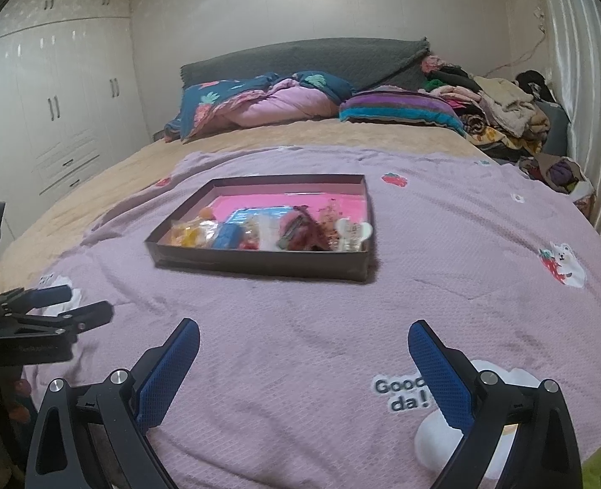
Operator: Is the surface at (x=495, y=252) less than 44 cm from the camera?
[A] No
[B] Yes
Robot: B
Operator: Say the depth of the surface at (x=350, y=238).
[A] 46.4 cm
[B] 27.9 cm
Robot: B
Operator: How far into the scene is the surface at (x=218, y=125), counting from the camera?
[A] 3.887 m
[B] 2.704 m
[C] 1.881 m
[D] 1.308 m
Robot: D
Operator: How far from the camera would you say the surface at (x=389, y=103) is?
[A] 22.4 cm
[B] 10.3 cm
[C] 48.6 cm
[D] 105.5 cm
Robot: D
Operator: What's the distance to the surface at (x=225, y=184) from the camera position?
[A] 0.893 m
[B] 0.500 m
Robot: B
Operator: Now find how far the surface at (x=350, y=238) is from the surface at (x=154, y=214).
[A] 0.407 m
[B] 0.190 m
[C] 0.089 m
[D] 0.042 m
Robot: A
